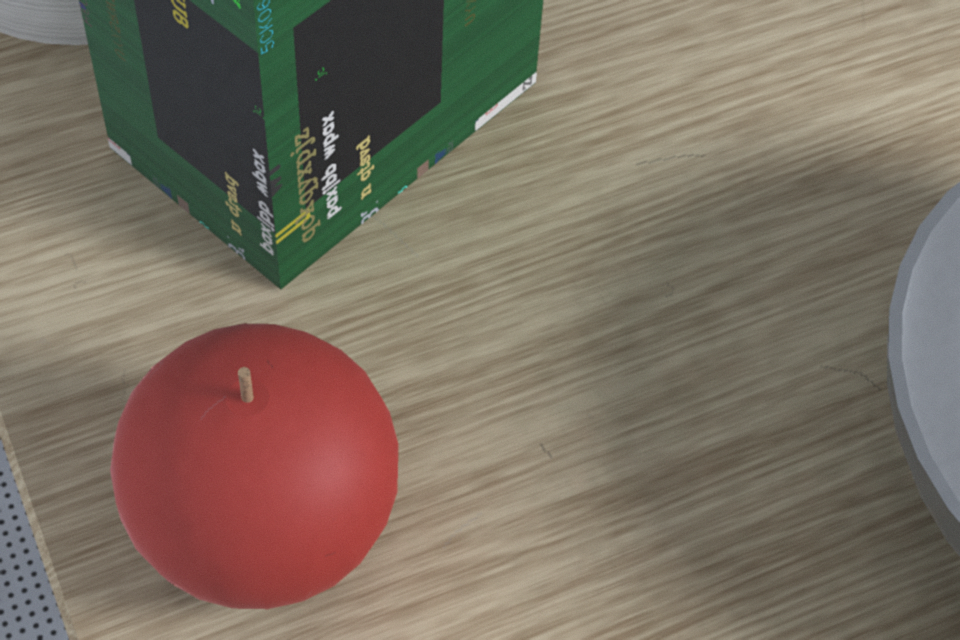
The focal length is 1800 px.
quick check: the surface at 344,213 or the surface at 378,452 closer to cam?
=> The surface at 378,452.
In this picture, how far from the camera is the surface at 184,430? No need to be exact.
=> Approximately 38 centimeters.
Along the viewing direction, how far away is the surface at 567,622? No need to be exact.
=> Approximately 42 centimeters.
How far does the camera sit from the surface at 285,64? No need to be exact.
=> Approximately 40 centimeters.
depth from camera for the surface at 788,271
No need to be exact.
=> Approximately 48 centimeters.
